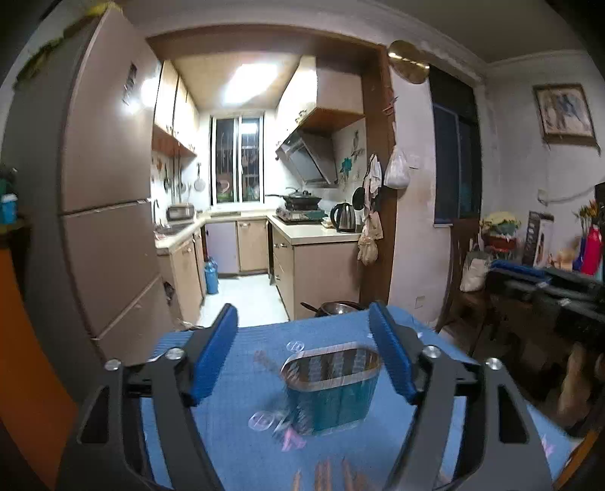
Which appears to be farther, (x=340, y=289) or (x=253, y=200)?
(x=253, y=200)

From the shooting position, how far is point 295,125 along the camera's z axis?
71.51 inches

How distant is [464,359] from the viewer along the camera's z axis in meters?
0.432

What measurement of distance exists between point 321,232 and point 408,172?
747 mm

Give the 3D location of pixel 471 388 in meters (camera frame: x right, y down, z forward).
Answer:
(0.069, 0.057, 0.064)

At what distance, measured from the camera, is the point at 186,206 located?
8.523 ft

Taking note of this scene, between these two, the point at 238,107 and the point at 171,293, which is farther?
the point at 238,107

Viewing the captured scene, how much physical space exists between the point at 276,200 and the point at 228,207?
0.697 m

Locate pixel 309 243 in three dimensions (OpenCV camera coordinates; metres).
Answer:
(0.036, -0.043, 1.525)

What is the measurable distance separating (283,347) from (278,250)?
1.611 metres

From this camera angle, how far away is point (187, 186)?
2848 millimetres

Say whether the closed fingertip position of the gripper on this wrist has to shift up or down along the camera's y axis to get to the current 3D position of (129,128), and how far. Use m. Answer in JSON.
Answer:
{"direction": "up", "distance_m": 0.482}

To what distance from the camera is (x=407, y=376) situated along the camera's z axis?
0.074m

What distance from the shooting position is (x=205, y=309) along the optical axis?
6.881ft

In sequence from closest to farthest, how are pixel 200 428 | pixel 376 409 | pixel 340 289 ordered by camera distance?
pixel 200 428 → pixel 376 409 → pixel 340 289

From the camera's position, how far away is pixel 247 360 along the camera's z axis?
49.8 centimetres

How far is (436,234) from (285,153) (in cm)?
215.7

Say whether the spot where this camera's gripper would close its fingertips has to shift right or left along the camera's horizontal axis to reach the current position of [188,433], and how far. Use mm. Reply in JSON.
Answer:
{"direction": "left", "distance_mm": 33}

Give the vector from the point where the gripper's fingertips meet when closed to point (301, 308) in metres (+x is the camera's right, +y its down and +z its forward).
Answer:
(-0.015, 0.385, 1.519)

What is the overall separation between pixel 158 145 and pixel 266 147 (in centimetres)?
162.7

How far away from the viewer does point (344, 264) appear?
1629mm

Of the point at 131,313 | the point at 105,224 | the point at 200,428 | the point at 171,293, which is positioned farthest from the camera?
the point at 171,293

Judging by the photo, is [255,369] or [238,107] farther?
[238,107]

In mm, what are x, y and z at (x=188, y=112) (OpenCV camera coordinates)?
(-1290, -1538, 2017)

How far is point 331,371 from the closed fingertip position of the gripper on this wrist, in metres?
0.281

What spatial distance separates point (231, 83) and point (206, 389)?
2.732 metres

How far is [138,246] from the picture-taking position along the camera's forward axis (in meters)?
0.743
